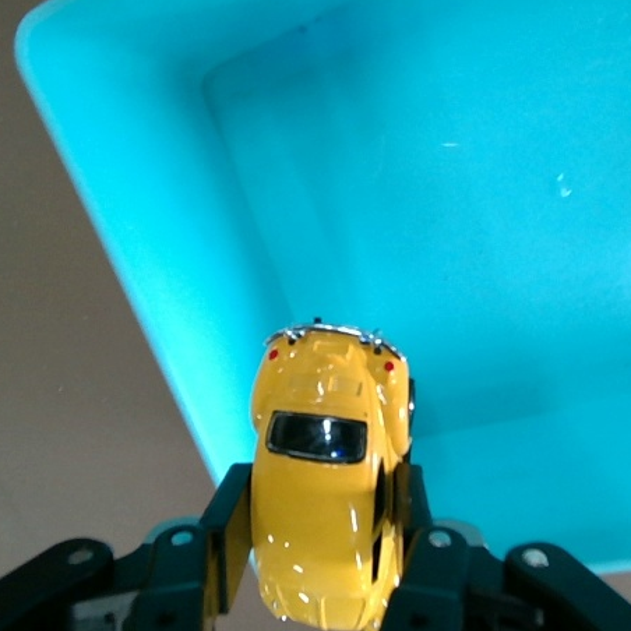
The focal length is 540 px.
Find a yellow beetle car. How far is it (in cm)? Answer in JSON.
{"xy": [334, 387], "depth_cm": 14.0}
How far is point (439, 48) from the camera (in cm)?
24.2
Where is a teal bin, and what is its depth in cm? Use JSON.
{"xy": [532, 171], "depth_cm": 25.0}
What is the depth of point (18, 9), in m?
0.285
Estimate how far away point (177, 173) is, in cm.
23.4
